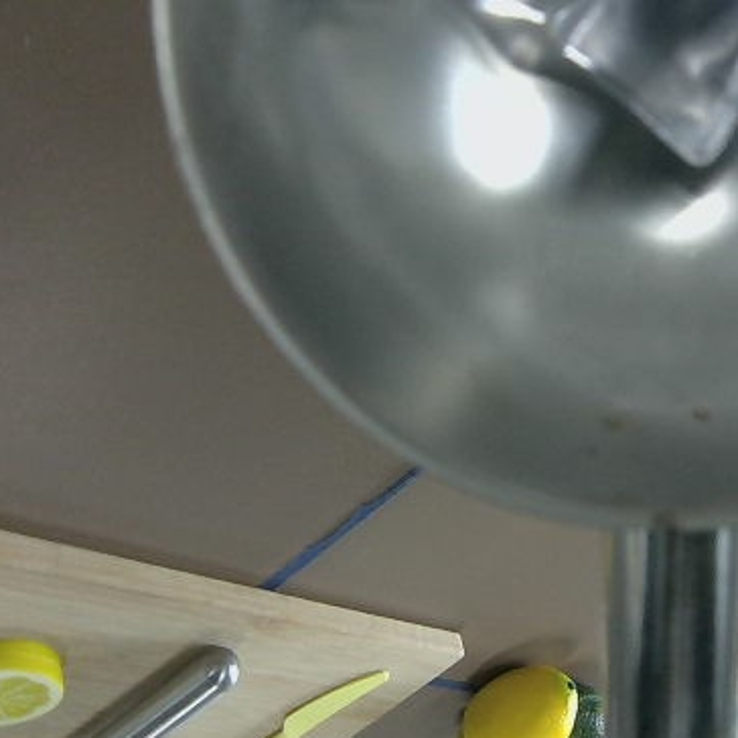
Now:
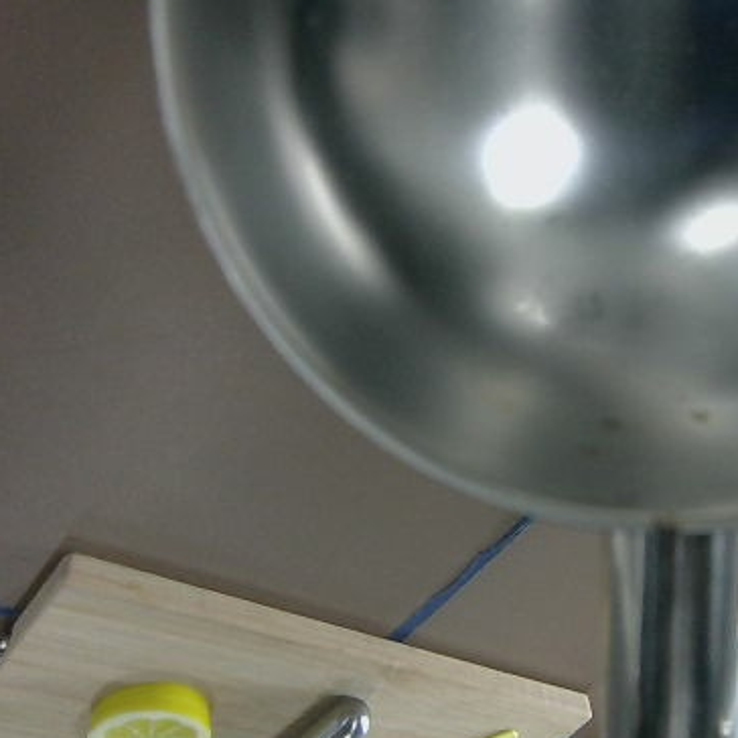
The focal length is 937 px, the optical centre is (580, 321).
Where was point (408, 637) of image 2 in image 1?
[281, 586]
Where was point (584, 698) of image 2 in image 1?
[457, 637]
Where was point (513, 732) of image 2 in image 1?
[385, 673]
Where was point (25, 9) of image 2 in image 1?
out of view
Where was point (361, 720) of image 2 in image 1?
[230, 670]
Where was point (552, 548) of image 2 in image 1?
[437, 499]
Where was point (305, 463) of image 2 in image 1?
[178, 416]
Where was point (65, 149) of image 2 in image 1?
out of view
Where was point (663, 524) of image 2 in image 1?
moved
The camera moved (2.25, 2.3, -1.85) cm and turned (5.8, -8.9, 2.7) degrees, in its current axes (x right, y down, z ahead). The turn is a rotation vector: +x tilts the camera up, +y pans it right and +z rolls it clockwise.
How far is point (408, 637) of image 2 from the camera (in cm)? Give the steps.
In image 1: (281, 586)
Lens distortion: small
Without the rotation = (281, 586) rotated by (-5.8, 8.9, -2.7) degrees = (442, 691)
Parallax in y = 691 − 637 = 54 px
Pixels from centre = 691 − 321 = 370 px
Depth = (focal length × move down − pixels from centre × move ahead) / parallax = (937 × 2.3 − 370 × (-1.85)) / 54 = (2155.1 − (-684.5)) / 54 = 2839.6 / 54 = 52.6 cm
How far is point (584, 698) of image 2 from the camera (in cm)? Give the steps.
In image 1: (457, 637)
Lens distortion: small
Without the rotation = (457, 637) rotated by (-5.8, 8.9, -2.7) degrees = (619, 746)
Parallax in y = 746 − 698 = 48 px
Pixels from centre = 746 − 321 = 425 px
Depth = (focal length × move down − pixels from centre × move ahead) / parallax = (937 × 2.3 − 425 × (-1.85)) / 48 = (2155.1 − (-786.25)) / 48 = 2941.35 / 48 = 61.3 cm
